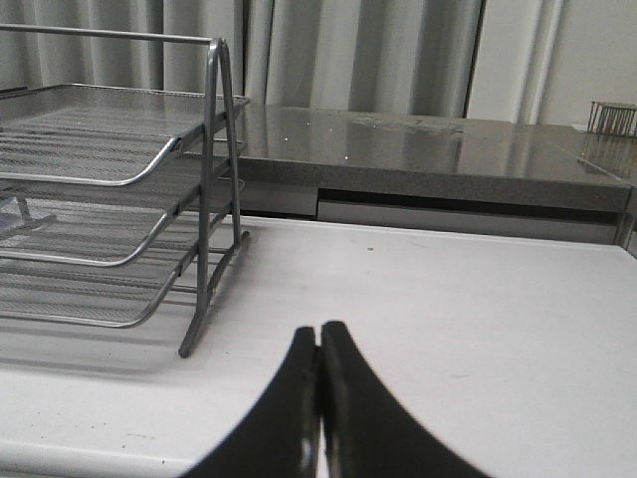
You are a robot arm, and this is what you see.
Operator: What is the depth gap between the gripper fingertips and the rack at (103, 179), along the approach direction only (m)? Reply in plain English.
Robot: Moving straight along its axis, the tool tip reaches the level of the rack at (103, 179) after 0.265 meters.
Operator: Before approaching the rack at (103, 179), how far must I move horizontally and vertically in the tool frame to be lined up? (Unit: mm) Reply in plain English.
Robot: To line the gripper up with the rack at (103, 179) in its own frame, it should move 163 millimeters left and 25 millimeters down.
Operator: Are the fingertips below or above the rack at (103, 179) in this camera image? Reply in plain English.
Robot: In the camera image, the fingertips are below the rack at (103, 179).
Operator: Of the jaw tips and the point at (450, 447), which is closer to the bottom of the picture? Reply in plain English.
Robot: The point at (450, 447) is closer to the bottom edge than the jaw tips.
